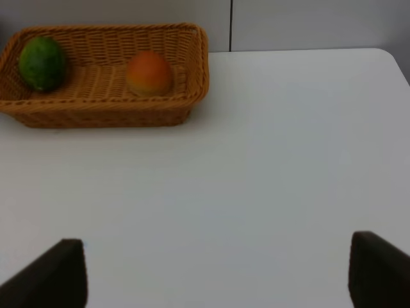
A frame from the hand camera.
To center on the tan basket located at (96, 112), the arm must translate left.
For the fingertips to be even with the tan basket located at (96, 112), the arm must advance 0.390 m.
